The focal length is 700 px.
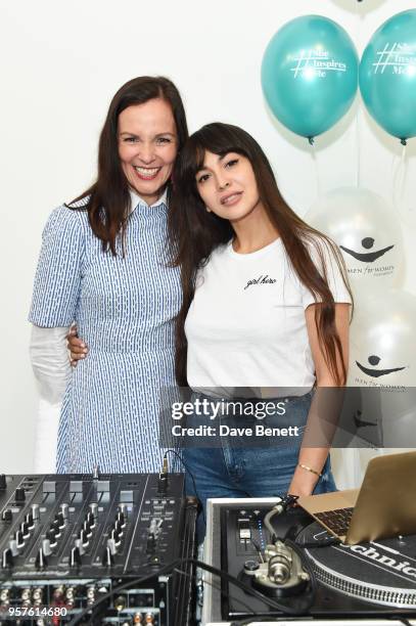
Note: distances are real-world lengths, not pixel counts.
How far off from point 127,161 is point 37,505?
98cm

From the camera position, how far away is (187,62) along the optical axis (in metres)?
2.73

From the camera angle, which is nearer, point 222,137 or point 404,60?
point 222,137

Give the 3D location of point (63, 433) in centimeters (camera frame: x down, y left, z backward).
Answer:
(31, 37, -179)

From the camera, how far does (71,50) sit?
8.92 feet

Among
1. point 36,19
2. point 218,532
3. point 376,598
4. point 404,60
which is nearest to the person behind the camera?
point 376,598

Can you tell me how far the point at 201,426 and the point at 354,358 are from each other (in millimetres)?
679

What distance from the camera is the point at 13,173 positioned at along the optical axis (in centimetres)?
277

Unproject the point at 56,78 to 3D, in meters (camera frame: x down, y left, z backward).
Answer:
(-0.91, 0.59, -2.74)

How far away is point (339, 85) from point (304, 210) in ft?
2.27

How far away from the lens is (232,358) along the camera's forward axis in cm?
165

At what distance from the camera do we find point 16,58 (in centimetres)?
272

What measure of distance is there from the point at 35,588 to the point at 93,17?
237 centimetres

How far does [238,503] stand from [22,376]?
1849 mm

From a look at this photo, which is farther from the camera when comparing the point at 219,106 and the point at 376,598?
the point at 219,106

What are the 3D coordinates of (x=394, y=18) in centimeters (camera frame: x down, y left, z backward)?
(-88, -56, -211)

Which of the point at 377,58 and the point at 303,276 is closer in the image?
the point at 303,276

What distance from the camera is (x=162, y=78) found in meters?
1.81

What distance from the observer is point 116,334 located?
1.70 metres

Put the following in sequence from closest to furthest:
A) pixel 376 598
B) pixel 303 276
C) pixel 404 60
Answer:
pixel 376 598 < pixel 303 276 < pixel 404 60

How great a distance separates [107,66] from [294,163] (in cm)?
82

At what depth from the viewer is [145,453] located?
66.2 inches

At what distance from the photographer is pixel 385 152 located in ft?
9.10
